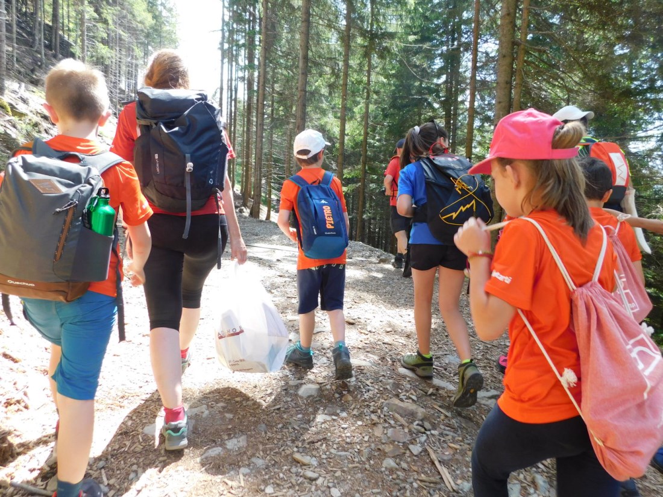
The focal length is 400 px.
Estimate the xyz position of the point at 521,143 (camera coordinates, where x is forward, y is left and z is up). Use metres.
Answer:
(1.48, -0.70, 0.39)

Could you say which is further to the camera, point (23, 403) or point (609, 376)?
point (23, 403)

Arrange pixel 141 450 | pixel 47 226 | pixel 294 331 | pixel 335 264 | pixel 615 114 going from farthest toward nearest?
1. pixel 615 114
2. pixel 294 331
3. pixel 335 264
4. pixel 141 450
5. pixel 47 226

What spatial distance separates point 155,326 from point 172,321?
10 cm

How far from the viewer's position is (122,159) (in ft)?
6.54

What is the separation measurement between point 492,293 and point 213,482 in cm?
179

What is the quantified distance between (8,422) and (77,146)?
5.72 feet

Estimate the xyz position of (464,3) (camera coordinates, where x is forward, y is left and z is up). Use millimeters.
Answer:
(12008, -3996, 7357)

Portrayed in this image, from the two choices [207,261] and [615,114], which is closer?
[207,261]

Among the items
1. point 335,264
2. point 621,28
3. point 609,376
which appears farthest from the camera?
point 621,28

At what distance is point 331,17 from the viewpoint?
540 inches

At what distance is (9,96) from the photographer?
14.9 meters

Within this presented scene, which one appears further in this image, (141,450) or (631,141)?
(631,141)

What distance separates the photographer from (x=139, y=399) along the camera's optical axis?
9.32 ft

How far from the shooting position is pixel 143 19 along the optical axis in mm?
34875

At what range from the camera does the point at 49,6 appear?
35094 mm

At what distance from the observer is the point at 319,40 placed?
15.3 meters

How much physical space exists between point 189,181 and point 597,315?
6.67 ft

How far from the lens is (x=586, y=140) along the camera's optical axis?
10.3 feet

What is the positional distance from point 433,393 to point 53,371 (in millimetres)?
2592

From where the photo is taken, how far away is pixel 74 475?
1.86 metres

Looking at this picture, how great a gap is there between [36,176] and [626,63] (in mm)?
8306

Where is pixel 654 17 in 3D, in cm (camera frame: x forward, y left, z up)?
(606, -490, 351)
